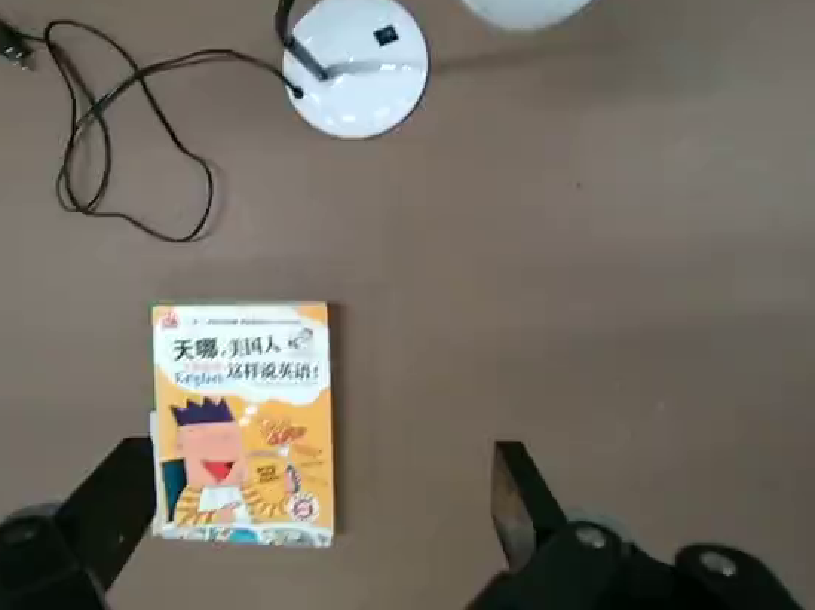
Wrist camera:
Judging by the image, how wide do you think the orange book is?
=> 18.3 cm
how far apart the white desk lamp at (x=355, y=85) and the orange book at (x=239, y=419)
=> 34.5 cm
